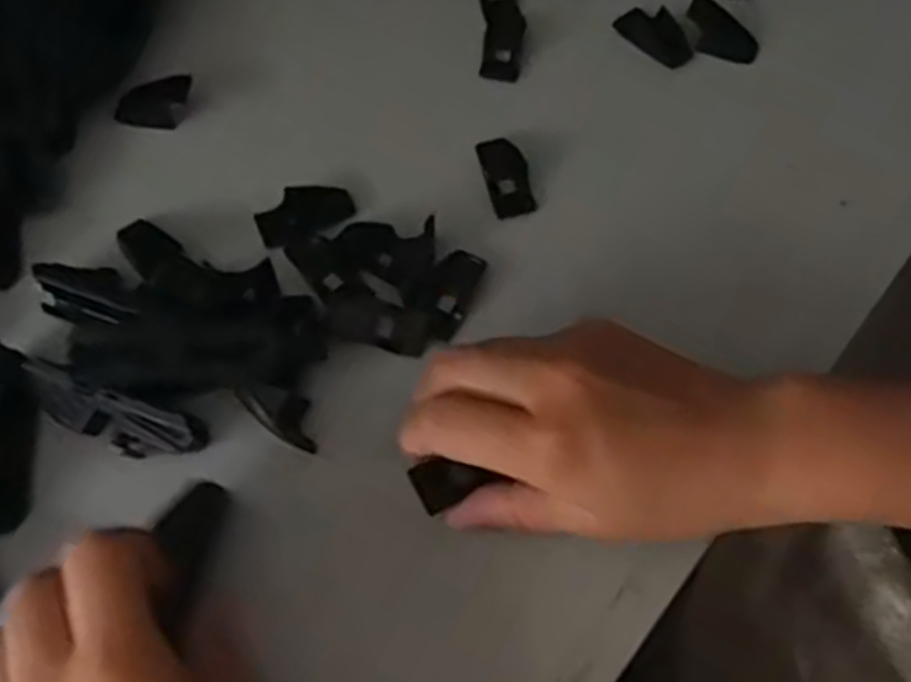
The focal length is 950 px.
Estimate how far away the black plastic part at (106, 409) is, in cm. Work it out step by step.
Opposite edges: (26, 372), (208, 443)
True size ~ 7.3 cm
Apparent size = sqrt((208 - 26)**2 + (443 - 372)**2) = 195 px
Depth = focal length * true size / apparent size = 950 * 7.3 / 195 = 35.6 cm
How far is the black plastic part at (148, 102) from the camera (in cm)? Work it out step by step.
Opposite edges: (115, 106), (189, 106)
True size ~ 3.3 cm
Apparent size = 189 - 115 = 74 px
Depth = focal length * true size / apparent size = 950 * 3.3 / 74 = 42.4 cm
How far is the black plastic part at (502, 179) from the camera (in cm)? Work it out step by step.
Opposite edges: (495, 138), (518, 218)
True size ~ 3.7 cm
Apparent size = sqrt((518 - 495)**2 + (218 - 138)**2) = 83 px
Depth = focal length * true size / apparent size = 950 * 3.7 / 83 = 42.3 cm
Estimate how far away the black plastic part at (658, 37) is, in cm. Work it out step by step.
Opposite edges: (628, 10), (690, 61)
True size ~ 3.9 cm
Apparent size = sqrt((690 - 628)**2 + (61 - 10)**2) = 80 px
Depth = focal length * true size / apparent size = 950 * 3.9 / 80 = 46.3 cm
